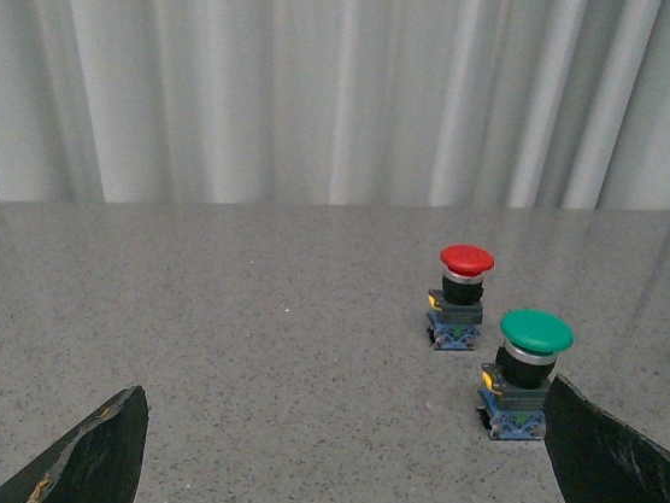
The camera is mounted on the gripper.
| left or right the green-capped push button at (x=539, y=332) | right |
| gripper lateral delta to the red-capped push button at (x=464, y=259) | right by 0.112 m |
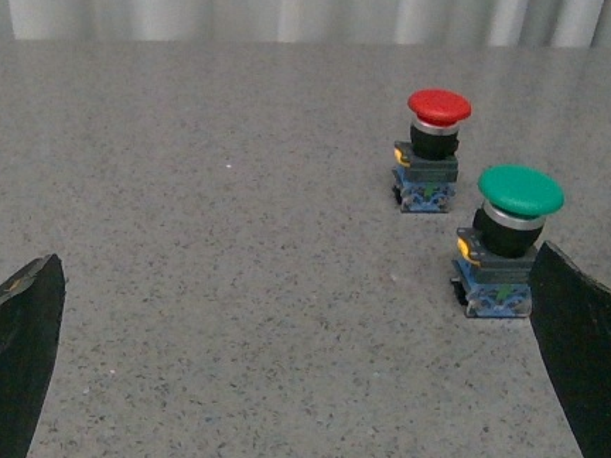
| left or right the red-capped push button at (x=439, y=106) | right |
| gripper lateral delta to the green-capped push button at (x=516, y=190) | right by 0.122 m |
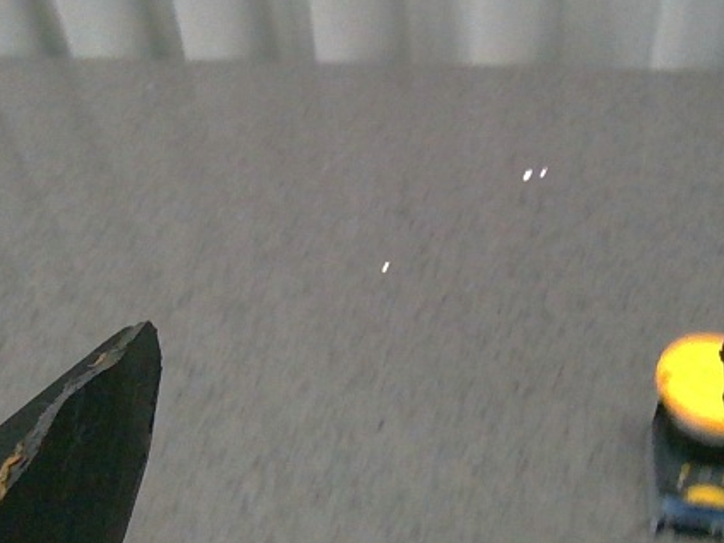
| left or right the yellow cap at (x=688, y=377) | right |
